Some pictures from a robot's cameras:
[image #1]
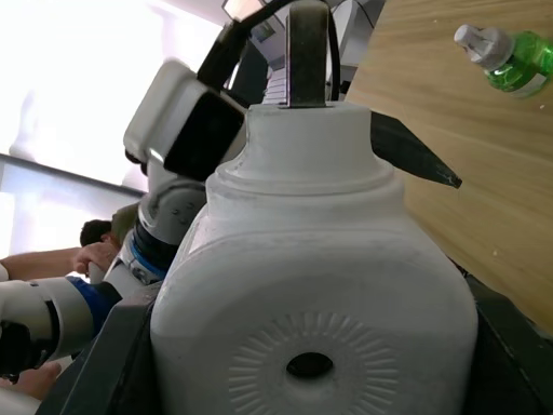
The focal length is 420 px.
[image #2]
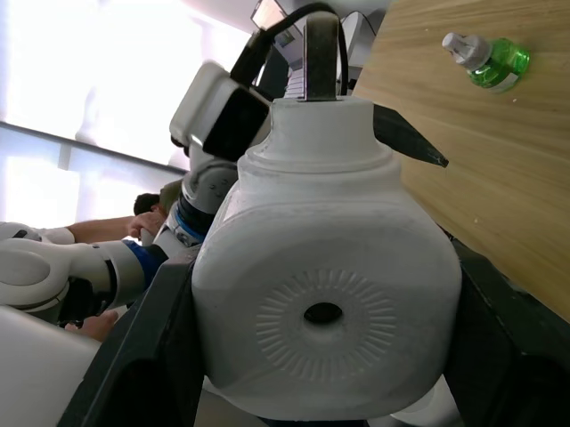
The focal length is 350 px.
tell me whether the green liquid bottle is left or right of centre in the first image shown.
right

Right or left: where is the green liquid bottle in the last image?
right

